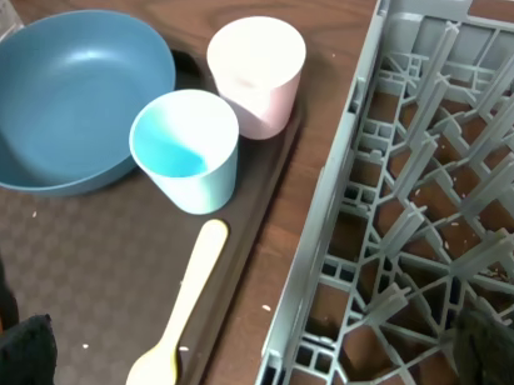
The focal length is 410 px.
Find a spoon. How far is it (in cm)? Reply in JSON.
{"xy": [154, 370], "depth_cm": 29.2}
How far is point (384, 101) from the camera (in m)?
0.38
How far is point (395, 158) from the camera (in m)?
0.35
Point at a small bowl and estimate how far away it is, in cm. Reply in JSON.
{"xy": [59, 88], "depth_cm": 41.6}
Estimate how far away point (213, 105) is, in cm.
29.4
